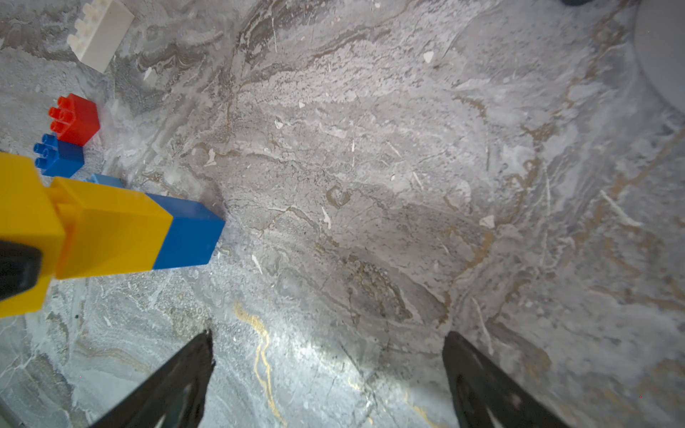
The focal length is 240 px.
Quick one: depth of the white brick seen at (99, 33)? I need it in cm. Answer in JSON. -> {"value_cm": 23.0}
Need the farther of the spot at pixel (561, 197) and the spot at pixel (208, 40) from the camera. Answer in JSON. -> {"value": "spot at pixel (208, 40)"}
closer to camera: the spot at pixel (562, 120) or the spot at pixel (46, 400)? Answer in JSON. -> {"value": "spot at pixel (562, 120)"}
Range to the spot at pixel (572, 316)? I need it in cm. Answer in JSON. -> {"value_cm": 10.0}
